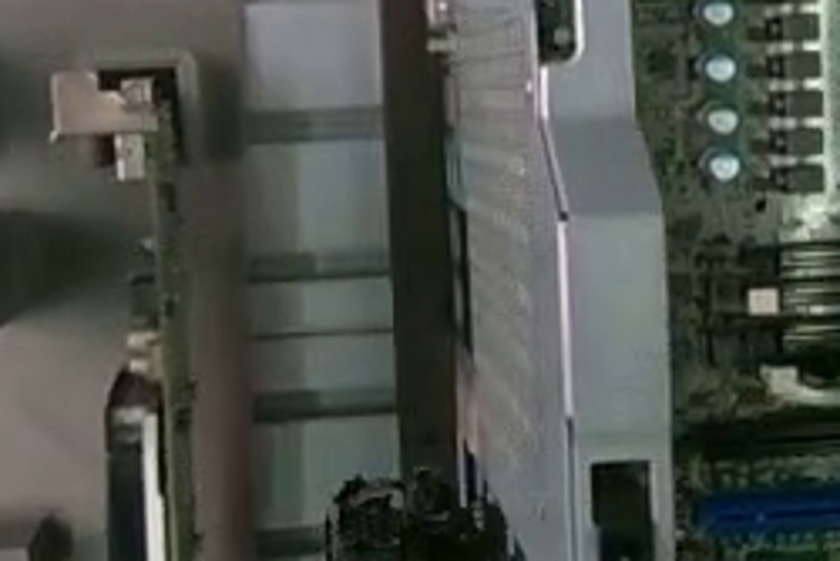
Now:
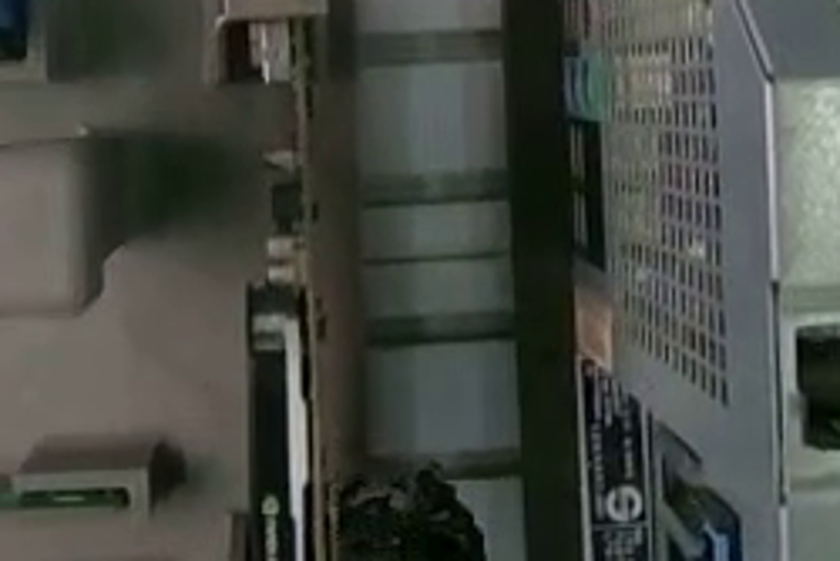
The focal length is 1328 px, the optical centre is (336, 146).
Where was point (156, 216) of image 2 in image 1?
[46, 290]
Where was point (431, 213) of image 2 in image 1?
[318, 289]
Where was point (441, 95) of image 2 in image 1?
[328, 172]
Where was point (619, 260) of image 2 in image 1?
[480, 354]
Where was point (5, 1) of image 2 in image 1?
out of view
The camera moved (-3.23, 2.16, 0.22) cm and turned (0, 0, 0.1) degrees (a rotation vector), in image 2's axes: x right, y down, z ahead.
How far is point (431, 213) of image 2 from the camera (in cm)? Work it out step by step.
Match in image 1: (318, 289)
Lens distortion: small
Without the rotation = (318, 289) rotated by (0, 0, -0.1) degrees = (318, 289)
Parallax in x = 318 - 431 = -113 px
Pixels from centre = 318 - 336 = -18 px
Depth = (focal length * move right - pixels from centre * move ahead) / parallax = (1328 * (-3.23) - (-18) * 0.22) / (-113) = (-4289.44 - (-3.96)) / (-113) = -4285.48 / (-113) = 37.9 cm
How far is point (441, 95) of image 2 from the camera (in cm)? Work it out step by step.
Match in image 1: (328, 172)
Lens distortion: small
Without the rotation = (328, 172) rotated by (0, 0, -0.1) degrees = (328, 172)
Parallax in x = 328 - 441 = -113 px
Pixels from centre = 328 - 336 = -8 px
Depth = (focal length * move right - pixels from centre * move ahead) / parallax = (1328 * (-3.23) - (-8) * 0.22) / (-113) = (-4289.44 - (-1.76)) / (-113) = -4287.68 / (-113) = 37.9 cm
